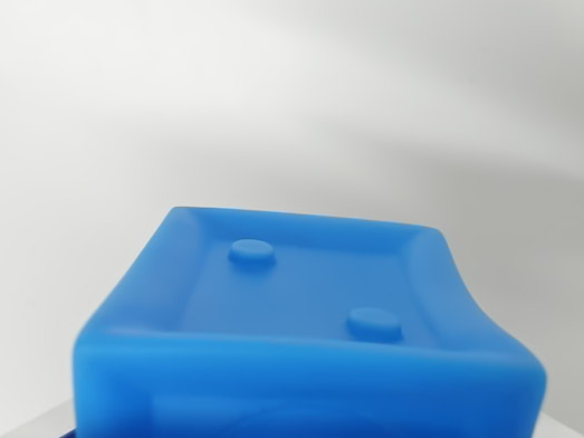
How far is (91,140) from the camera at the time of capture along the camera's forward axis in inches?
8.93

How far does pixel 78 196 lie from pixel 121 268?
0.113 feet

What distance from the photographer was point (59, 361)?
25.5 cm

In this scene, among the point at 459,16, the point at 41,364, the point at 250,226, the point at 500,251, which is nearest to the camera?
the point at 250,226

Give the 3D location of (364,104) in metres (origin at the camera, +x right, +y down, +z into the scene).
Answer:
(0.028, -0.045, 0.219)

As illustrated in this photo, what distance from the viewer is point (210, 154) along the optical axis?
0.744ft

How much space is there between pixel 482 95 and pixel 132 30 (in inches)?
5.32

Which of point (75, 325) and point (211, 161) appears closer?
point (211, 161)

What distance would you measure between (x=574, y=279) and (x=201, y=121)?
168mm

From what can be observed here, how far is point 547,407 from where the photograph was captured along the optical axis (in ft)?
0.833

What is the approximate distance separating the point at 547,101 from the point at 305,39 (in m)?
0.096

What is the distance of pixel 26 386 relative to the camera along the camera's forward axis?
0.260 meters

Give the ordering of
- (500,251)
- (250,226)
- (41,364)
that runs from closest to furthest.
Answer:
(250,226)
(500,251)
(41,364)

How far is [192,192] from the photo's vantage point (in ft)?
0.759

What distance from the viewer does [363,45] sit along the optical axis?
0.212 metres

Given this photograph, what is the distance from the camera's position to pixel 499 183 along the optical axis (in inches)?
8.88

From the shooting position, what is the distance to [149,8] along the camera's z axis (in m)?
0.212

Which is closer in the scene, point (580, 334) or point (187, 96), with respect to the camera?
point (187, 96)

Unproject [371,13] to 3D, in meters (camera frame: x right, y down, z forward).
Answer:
(0.029, -0.076, 0.209)

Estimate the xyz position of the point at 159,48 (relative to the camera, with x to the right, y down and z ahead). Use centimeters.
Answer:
(-5.0, -6.4, 21.6)

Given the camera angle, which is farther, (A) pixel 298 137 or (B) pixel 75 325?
(B) pixel 75 325
